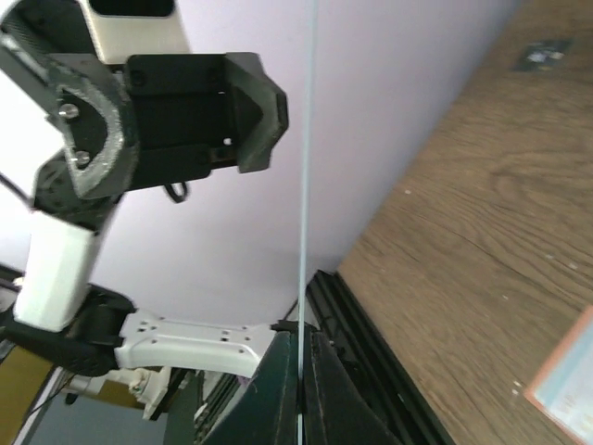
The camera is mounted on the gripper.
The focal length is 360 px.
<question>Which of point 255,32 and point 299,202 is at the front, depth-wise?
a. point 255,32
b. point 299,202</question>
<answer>a.</answer>
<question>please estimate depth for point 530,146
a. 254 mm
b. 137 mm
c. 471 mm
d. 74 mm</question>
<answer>c.</answer>
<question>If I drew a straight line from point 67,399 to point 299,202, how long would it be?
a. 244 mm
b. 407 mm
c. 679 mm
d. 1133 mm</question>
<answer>c.</answer>
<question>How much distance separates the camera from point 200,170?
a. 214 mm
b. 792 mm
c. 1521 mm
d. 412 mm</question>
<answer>a.</answer>
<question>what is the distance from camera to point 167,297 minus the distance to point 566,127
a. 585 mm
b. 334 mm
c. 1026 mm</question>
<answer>b.</answer>
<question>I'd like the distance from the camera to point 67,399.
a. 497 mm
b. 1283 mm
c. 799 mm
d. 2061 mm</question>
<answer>c.</answer>
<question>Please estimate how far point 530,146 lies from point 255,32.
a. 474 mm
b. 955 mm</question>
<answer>a.</answer>
